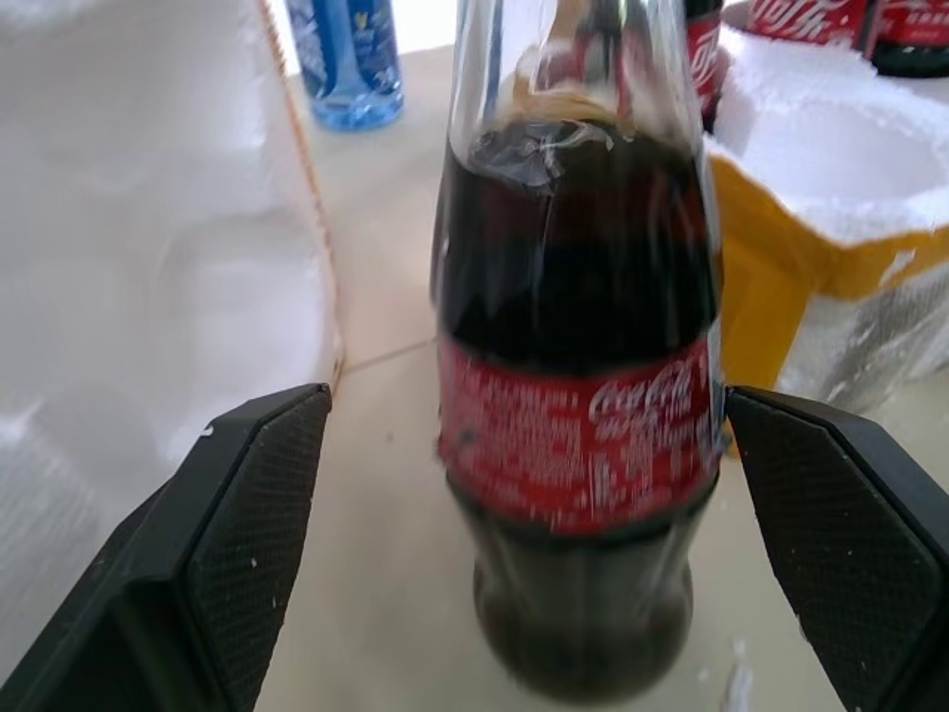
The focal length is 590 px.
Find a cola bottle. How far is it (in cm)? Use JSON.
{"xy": [579, 251], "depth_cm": 8.2}
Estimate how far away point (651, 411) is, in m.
0.09
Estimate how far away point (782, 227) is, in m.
0.14
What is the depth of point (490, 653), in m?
0.16
